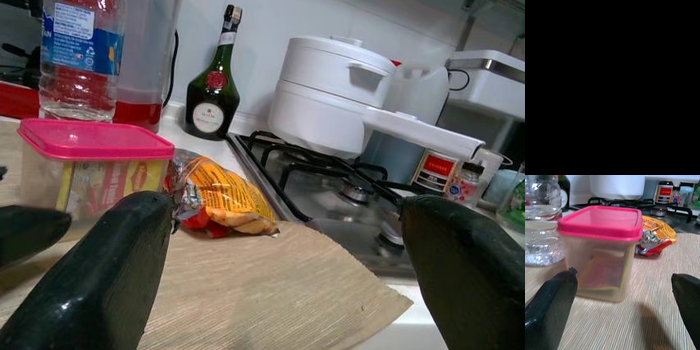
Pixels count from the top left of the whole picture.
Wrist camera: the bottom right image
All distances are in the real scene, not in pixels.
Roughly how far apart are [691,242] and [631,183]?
296 mm

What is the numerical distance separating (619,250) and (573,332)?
0.221 feet

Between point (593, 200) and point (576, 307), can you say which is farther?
point (593, 200)

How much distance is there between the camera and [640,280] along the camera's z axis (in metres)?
0.162

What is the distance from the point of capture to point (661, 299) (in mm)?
138

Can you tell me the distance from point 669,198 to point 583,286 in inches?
26.31

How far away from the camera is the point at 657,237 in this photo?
19.5cm

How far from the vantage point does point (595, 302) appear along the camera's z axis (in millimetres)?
131

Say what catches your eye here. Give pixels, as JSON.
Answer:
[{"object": "clear round glass", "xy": [533, 238]}]

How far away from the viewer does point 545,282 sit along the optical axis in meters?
0.074

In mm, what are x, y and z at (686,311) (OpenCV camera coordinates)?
(41, 28, 83)

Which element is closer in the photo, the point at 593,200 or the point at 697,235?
the point at 697,235

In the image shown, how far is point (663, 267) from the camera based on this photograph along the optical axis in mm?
190

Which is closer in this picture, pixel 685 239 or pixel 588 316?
pixel 588 316

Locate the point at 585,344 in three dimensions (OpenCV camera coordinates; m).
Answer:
(-0.018, 0.054, 0.096)

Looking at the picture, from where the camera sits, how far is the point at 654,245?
0.196m

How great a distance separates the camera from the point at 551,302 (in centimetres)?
6.2
